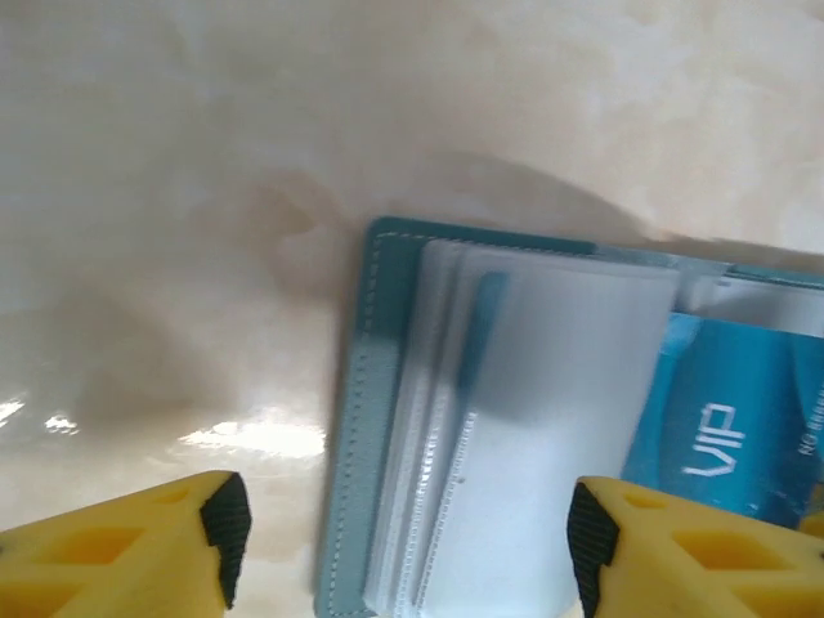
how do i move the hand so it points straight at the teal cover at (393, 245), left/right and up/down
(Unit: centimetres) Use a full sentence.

The alignment correction needed for the teal cover at (393, 245) in the end effector's frame is 0.3 cm to the left and 3.7 cm up.

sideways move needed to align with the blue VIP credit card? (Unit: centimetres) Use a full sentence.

The left/right displacement of the blue VIP credit card relative to the tool tip is 8.3 cm to the right.

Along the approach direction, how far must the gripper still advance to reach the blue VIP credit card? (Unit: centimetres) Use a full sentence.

In the pointing direction, the distance still to close between the jaws and the blue VIP credit card is 3.4 cm.

